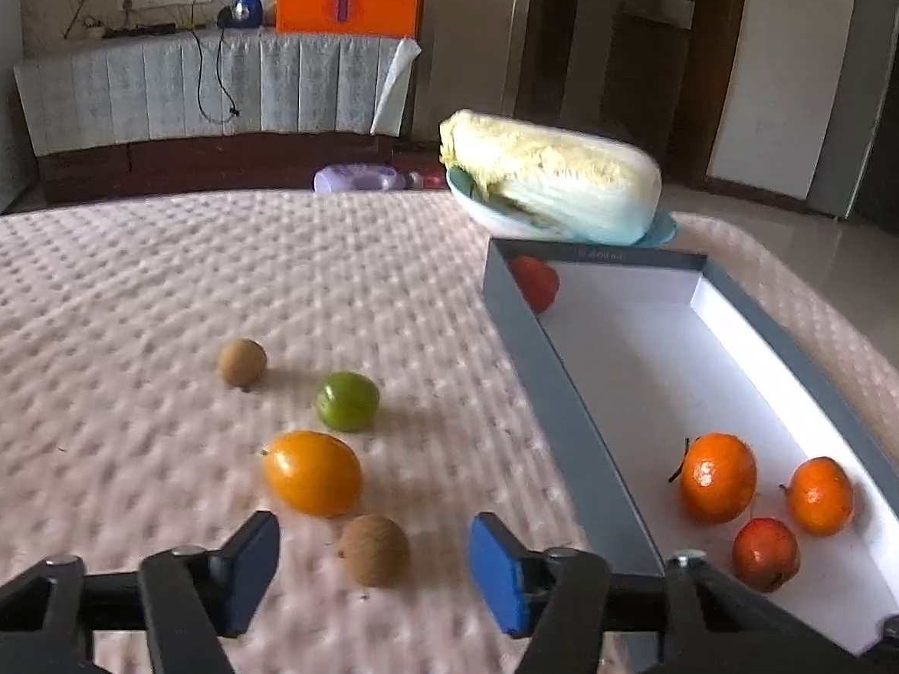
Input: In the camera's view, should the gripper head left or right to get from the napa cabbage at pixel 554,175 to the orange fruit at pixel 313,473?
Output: left
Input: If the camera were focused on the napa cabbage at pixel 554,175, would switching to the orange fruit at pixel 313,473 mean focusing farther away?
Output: no
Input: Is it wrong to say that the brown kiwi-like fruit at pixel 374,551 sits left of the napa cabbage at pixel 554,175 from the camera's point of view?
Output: no
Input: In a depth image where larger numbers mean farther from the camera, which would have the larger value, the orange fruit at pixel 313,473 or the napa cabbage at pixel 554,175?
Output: the napa cabbage
